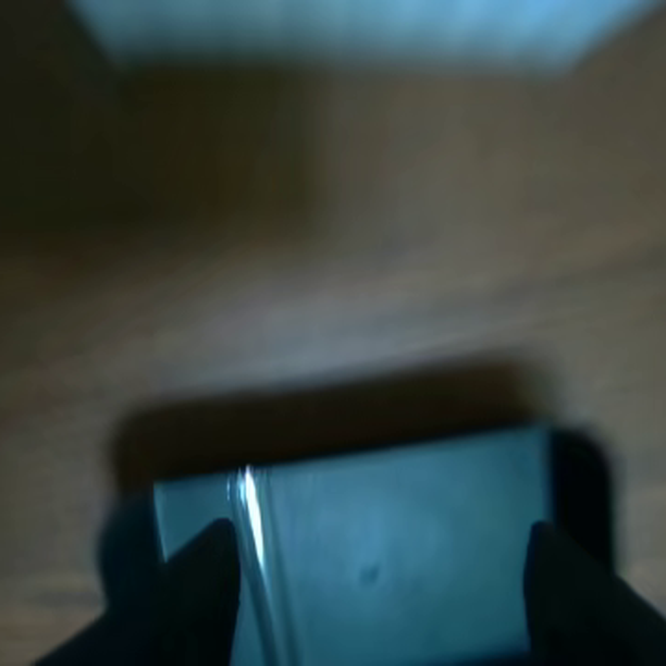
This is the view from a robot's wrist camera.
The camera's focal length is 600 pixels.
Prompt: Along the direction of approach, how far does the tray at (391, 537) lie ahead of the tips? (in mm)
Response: 115 mm

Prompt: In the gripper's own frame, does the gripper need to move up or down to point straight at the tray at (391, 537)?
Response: down

